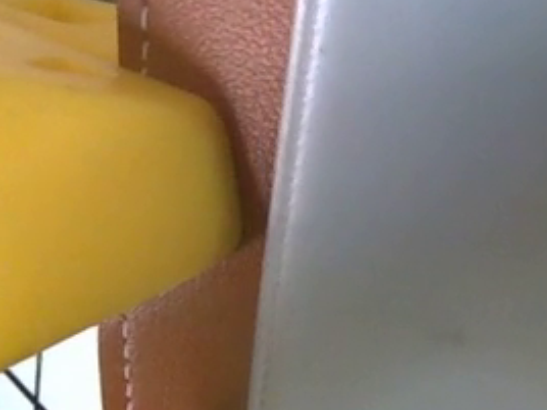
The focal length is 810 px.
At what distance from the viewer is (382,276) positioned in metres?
0.08

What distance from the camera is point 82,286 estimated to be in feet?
0.24

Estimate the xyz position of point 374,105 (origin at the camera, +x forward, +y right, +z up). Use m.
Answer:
(0.067, 0.008, 0.008)

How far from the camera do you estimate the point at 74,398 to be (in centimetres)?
29.4

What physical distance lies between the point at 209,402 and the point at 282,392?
0.01 meters

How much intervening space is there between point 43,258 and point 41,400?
10.33 inches

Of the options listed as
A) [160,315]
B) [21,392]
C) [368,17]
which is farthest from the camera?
[21,392]

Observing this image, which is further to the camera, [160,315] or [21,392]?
[21,392]

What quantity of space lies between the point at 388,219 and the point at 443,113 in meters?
0.01

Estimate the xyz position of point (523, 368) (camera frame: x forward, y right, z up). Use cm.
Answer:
(8.1, 2.6, -1.7)

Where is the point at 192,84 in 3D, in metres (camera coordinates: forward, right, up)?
(0.076, -0.007, 0.011)

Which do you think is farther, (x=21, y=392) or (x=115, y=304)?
(x=21, y=392)

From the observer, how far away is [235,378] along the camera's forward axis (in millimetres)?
91

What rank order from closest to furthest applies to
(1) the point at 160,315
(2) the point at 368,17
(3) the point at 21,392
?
1. (2) the point at 368,17
2. (1) the point at 160,315
3. (3) the point at 21,392

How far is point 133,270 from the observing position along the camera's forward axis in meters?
0.07

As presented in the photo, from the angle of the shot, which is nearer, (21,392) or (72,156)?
(72,156)

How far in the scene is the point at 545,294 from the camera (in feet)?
0.25

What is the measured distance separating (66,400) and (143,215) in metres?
0.24

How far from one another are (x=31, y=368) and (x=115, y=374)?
0.24 metres

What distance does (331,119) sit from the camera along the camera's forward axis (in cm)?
6.8

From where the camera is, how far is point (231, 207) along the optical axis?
0.256ft

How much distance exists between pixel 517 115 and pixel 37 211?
40 millimetres

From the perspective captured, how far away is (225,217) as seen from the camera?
0.255ft
